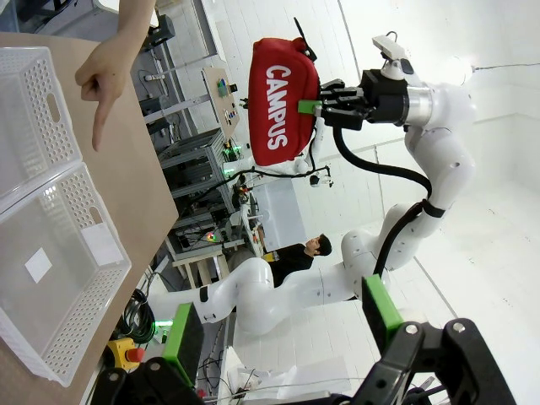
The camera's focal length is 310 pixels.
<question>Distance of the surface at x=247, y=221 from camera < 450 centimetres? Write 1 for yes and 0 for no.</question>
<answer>1</answer>
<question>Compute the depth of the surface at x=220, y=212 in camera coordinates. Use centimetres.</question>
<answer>261.3 centimetres</answer>
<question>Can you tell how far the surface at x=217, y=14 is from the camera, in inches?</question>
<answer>126.6 inches</answer>
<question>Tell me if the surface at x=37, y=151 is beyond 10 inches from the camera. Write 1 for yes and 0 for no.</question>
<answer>1</answer>
